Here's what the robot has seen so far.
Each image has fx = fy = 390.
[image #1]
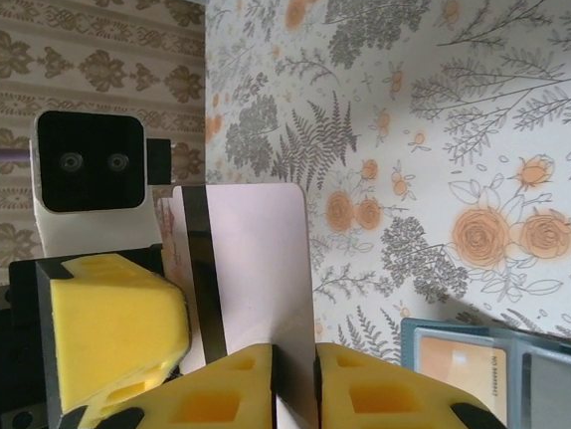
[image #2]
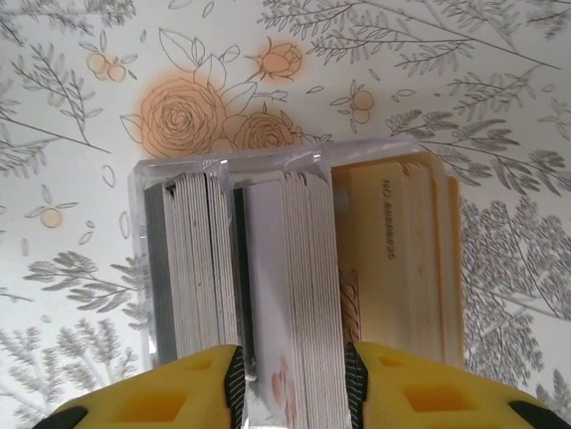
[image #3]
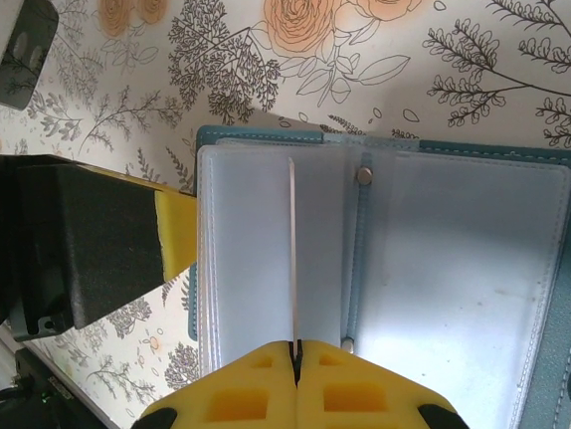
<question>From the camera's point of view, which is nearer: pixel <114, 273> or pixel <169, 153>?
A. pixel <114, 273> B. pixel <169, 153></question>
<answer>A.</answer>
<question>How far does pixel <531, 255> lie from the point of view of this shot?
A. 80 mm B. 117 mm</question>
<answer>B.</answer>
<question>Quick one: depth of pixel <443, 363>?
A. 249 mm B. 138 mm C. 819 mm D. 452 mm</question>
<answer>B.</answer>
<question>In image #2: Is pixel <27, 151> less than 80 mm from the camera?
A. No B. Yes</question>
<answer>A.</answer>
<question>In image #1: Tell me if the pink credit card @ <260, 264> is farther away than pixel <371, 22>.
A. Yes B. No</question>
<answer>B.</answer>
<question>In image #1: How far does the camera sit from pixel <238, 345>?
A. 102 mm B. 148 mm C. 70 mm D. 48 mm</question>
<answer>A.</answer>
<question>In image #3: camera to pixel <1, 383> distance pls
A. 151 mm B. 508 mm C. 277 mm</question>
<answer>B.</answer>
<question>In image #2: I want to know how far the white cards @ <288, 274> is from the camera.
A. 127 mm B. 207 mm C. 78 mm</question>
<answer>A.</answer>
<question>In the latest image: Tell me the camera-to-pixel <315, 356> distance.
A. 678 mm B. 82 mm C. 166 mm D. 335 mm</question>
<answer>B.</answer>
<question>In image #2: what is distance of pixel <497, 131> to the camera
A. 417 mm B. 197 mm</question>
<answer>B.</answer>
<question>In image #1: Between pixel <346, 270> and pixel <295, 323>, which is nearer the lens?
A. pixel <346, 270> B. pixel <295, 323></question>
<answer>B.</answer>
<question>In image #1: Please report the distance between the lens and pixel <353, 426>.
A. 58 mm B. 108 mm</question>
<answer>A.</answer>
